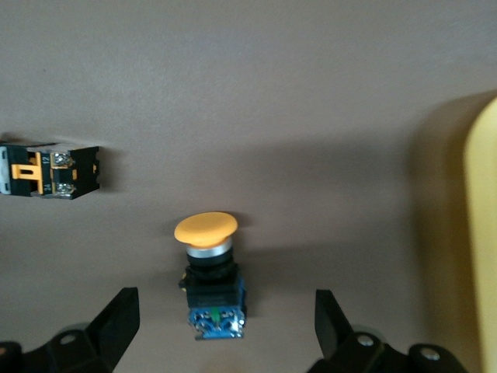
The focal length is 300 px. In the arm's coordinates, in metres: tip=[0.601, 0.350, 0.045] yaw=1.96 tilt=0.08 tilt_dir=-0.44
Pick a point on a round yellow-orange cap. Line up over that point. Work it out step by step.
Round yellow-orange cap: pixel (204, 231)
Where the gripper would land: (234, 279)
Error right in the image: about -0.017 m
Error up in the image: about 0.031 m
Image right, in the arm's axes = (cos(yaw), sin(yaw)) = (cos(1.96), sin(1.96)) = (-0.379, 0.925)
Image up, in the arm's axes = (-sin(yaw), cos(yaw)) = (-0.925, -0.379)
Move = error right * image right + error up * image up = -0.017 * (-0.379, 0.925) + 0.031 * (-0.925, -0.379) = (-0.022, -0.027) m
New position = tip + move = (0.601, 0.350) + (-0.022, -0.027) = (0.579, 0.323) m
Distance to move = sqrt((-0.022)^2 + (-0.027)^2) = 0.035 m
Already lined up (within 0.02 m)? 0.035 >= 0.02, so no
